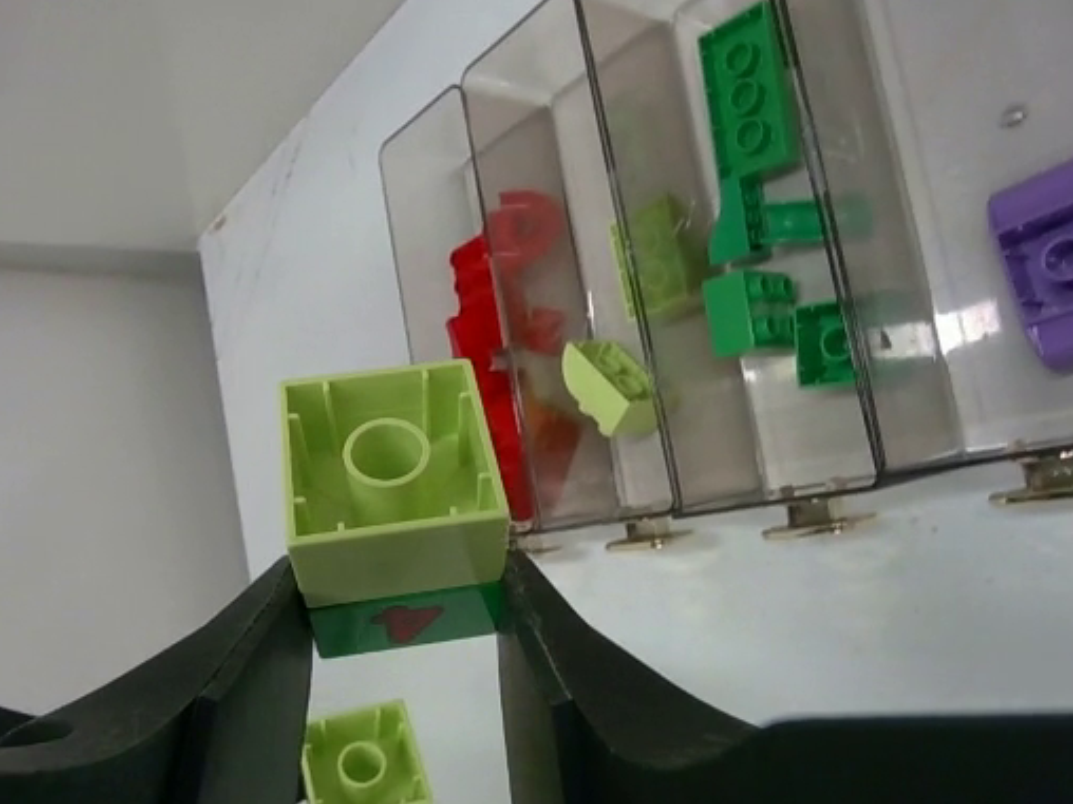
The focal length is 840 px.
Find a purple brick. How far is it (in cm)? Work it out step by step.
Pixel: (1050, 220)
Edge pixels: (1048, 169), (1048, 366)
Apparent size = 366 − 169 = 197 px
True size ≈ 6.0 cm
Depth = focal length × true size / apparent size = 840 × 6.0 / 197 = 25.6 cm
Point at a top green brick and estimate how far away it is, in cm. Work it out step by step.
Pixel: (755, 121)
Edge pixels: (737, 15), (761, 174)
Apparent size = √((761 − 737)² + (174 − 15)²) = 161 px
True size ≈ 6.7 cm
Depth = focal length × true size / apparent size = 840 × 6.7 / 161 = 35.0 cm
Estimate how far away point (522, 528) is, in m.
0.431
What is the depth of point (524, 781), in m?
0.100
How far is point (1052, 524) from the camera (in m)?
0.274
